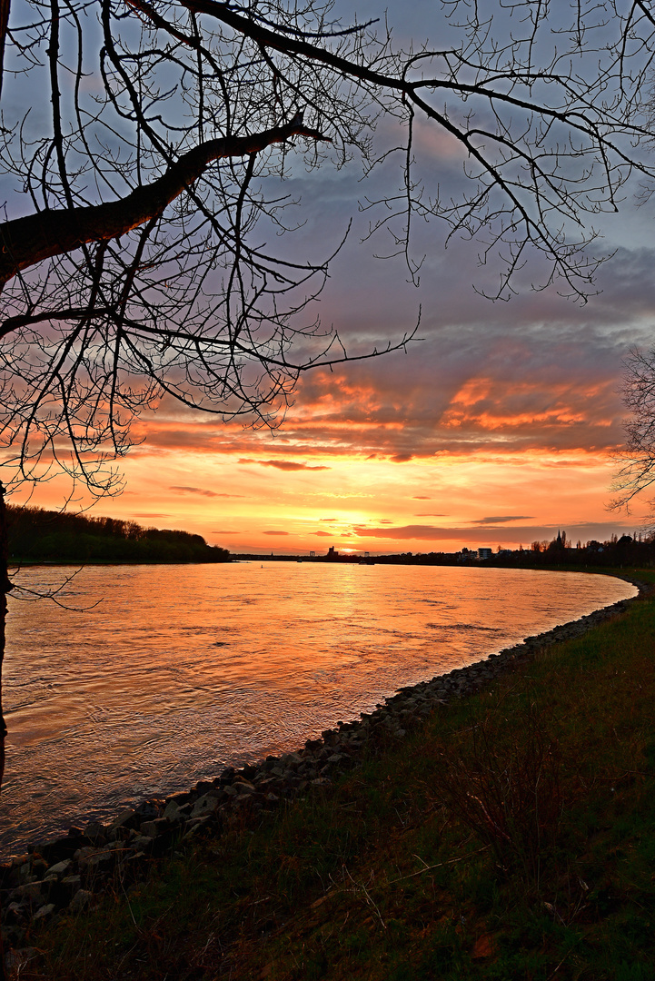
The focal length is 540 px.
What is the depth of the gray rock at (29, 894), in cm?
496.9
